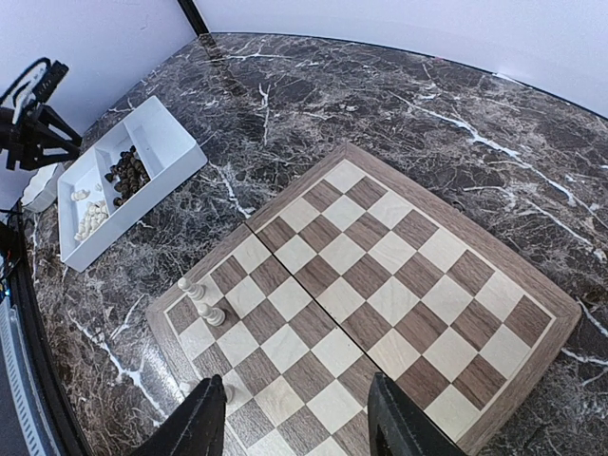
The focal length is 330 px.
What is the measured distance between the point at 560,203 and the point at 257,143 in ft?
1.228

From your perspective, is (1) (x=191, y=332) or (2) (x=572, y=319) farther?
(1) (x=191, y=332)

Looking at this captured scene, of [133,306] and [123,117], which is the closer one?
[133,306]

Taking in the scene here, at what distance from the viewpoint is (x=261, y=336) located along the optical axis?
25.6cm

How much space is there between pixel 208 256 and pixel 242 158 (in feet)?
0.533

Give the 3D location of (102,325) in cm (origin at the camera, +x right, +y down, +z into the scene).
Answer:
(-24.2, 12.1, 34.7)

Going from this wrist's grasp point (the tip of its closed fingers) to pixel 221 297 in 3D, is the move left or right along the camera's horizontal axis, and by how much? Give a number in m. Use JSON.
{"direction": "left", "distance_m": 0.067}

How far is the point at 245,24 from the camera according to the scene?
2.331ft

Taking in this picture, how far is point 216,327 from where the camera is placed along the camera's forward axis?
0.898 feet

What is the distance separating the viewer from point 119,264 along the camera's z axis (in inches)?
15.48

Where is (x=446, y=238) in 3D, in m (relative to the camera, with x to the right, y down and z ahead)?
(0.127, 0.008, 0.252)

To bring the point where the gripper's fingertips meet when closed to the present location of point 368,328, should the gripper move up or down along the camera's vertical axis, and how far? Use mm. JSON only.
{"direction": "down", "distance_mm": 23}

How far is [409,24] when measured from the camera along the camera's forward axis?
438mm

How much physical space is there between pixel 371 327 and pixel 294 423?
0.093m

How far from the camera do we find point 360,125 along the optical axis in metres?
0.389

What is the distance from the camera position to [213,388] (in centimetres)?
9.0

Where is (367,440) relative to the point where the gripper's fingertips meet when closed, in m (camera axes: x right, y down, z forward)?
(0.049, 0.094, 0.096)

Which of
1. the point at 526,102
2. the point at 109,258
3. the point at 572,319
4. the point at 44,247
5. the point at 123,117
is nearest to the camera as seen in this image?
the point at 572,319

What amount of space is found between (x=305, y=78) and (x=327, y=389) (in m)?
0.450

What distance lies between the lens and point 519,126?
0.315 metres

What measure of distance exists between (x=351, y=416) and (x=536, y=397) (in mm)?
148

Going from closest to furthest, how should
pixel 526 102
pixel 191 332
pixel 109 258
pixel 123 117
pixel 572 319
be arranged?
pixel 572 319 < pixel 191 332 < pixel 526 102 < pixel 109 258 < pixel 123 117

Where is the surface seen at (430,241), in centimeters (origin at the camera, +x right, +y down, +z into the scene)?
(11.3, 1.1, 25.6)

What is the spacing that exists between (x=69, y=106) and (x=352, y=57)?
73.1 cm

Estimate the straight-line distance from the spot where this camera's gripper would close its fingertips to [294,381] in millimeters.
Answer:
149

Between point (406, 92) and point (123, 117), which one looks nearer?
point (406, 92)

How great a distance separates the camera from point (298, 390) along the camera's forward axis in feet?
0.733
